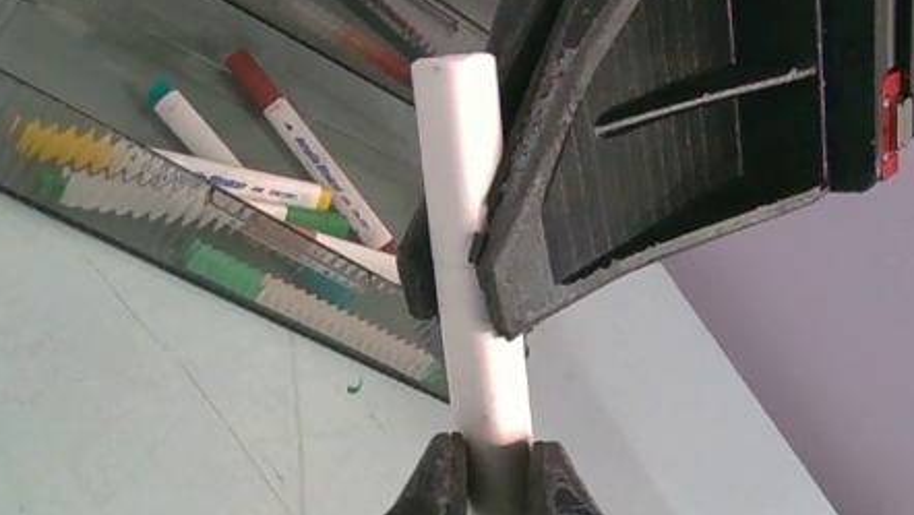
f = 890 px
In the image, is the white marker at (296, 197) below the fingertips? No.
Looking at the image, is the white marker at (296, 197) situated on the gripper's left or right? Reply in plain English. To line up with the white marker at (296, 197), the gripper must shift left.
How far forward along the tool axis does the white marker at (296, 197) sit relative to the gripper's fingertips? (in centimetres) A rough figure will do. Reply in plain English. Ignoring sideways offset, the white marker at (296, 197) is ahead of the fingertips along the gripper's pointing direction by 21 centimetres.
